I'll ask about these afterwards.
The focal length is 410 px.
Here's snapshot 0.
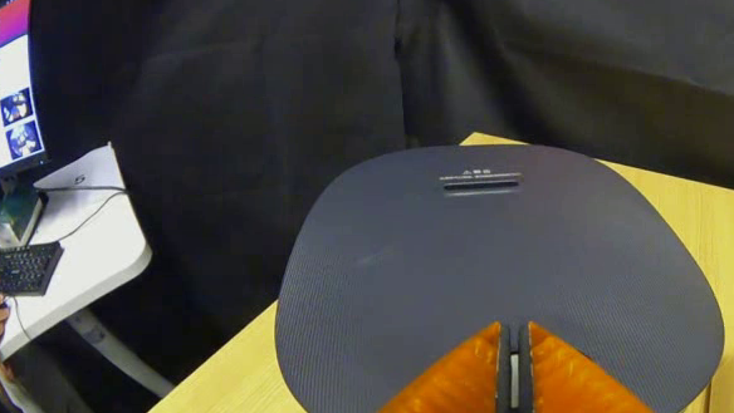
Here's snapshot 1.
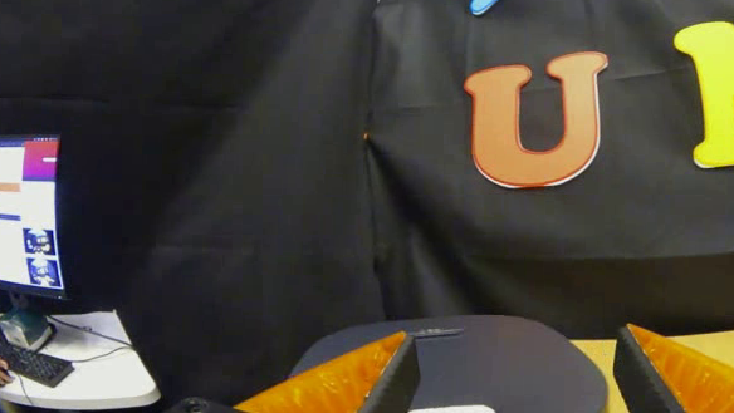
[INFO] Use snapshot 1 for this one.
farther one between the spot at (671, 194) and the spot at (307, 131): spot at (307, 131)
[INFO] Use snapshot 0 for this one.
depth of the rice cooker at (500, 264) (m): 0.166
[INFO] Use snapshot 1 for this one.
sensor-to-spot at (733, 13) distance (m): 0.361
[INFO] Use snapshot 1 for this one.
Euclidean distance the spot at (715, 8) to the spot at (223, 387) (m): 1.328
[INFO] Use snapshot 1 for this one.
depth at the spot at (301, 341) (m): 0.886
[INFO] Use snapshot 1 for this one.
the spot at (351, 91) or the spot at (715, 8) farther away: spot at (351, 91)
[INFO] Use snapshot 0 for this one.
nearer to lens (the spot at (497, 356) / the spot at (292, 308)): spot at (497, 356)
